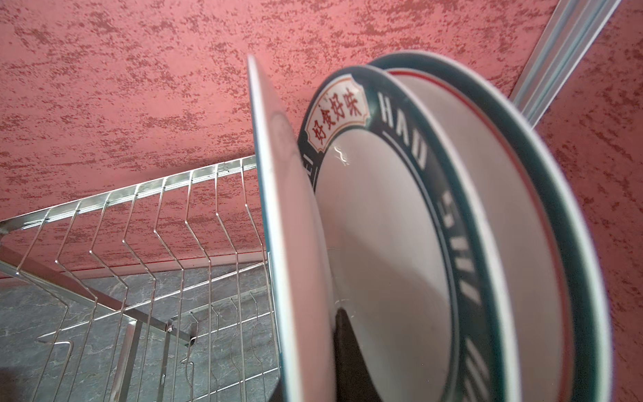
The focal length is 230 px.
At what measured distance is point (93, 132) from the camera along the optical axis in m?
0.290

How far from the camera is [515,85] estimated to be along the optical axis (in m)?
0.302

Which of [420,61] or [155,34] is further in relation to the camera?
[155,34]

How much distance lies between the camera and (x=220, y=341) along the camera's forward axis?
42.6cm

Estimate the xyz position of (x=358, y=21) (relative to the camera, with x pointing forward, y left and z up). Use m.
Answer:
(0.230, -0.037, 0.170)

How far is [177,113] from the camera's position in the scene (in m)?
0.281

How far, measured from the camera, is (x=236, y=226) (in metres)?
0.465

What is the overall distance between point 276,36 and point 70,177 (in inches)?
14.46

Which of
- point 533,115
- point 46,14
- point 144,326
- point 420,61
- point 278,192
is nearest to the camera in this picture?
point 278,192

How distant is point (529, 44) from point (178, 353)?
0.670 m

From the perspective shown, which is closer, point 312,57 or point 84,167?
point 312,57

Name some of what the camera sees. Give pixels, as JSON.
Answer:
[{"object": "gripped plate", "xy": [292, 249]}]

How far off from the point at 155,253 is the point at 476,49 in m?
0.661

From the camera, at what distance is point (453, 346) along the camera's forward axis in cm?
7.9

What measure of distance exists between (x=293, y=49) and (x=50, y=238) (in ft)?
1.895

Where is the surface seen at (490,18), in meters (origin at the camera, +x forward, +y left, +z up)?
(0.241, -0.179, 0.180)

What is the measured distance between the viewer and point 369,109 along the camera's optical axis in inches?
3.79

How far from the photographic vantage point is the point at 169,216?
423 mm
